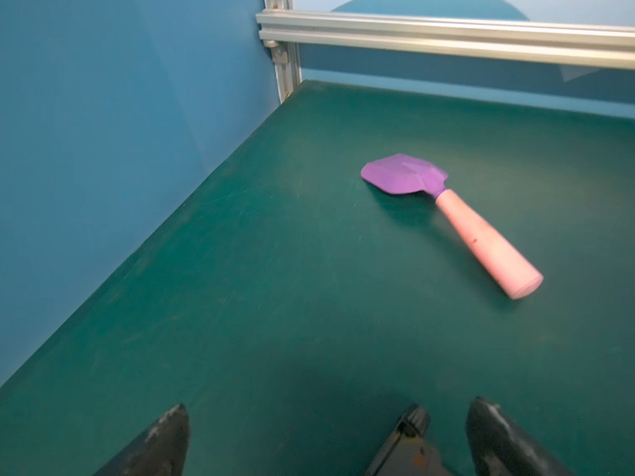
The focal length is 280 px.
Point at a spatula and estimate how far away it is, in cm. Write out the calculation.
Position in the image: (399, 173)
Edge pixels: (383, 158), (539, 285)
Apparent span = sqrt((539 - 383)^2 + (285 - 158)^2) = 201 px
Actual span: about 18.3 cm
Depth = focal length * actual span / apparent span = 280 * 18.3 / 201 = 25.5 cm
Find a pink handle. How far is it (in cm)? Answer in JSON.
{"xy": [509, 268], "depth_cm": 20.6}
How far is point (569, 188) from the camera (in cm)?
29.0
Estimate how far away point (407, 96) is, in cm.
43.3
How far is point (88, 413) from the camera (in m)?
0.182
